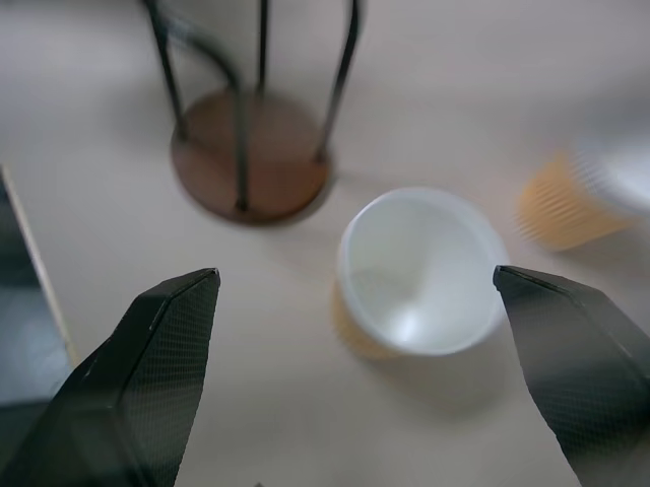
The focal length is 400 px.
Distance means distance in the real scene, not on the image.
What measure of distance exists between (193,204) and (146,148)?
0.166ft

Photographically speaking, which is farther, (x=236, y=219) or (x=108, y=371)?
(x=236, y=219)

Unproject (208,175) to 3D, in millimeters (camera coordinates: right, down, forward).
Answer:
(-70, -43, 254)

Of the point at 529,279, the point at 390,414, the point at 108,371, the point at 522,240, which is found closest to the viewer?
the point at 108,371

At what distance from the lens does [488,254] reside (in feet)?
0.616

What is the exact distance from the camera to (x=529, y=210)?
27.8 cm

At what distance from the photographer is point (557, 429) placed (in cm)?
7.7

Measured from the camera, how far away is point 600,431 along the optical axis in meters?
0.066

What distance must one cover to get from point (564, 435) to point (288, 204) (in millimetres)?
203

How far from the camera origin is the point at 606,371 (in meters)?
0.065

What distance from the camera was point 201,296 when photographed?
91 mm

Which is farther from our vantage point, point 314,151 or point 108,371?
point 314,151

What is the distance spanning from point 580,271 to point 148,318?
1.006 ft

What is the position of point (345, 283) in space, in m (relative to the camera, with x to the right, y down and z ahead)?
(0.012, 0.018, 0.180)

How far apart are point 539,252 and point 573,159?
75mm

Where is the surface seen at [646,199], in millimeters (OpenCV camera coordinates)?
(179, -24, 217)

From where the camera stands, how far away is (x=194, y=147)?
25.9 centimetres

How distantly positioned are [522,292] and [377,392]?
0.156m

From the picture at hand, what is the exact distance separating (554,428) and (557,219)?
21.9cm

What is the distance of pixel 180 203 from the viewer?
251 millimetres

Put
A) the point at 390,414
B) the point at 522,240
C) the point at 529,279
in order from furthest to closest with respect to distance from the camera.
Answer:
the point at 522,240
the point at 390,414
the point at 529,279

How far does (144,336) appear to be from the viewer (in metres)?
0.065

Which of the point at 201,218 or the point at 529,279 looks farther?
the point at 201,218
